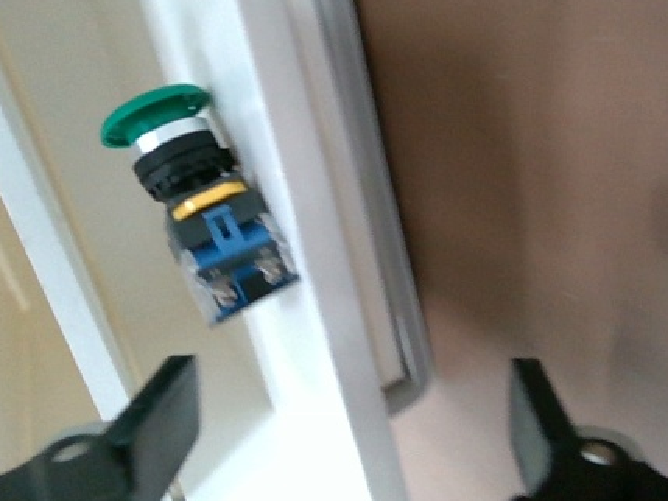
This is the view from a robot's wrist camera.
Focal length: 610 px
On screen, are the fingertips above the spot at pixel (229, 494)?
yes
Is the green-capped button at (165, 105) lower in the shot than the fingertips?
no
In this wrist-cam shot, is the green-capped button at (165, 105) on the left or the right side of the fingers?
left
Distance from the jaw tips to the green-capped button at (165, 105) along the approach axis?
about 53 millimetres
